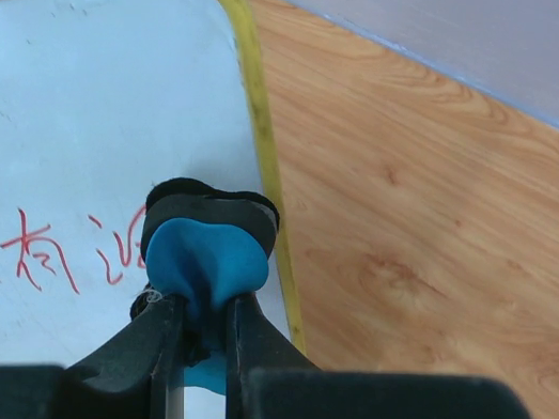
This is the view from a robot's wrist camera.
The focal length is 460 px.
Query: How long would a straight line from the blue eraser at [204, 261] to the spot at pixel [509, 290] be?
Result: approximately 0.267 metres
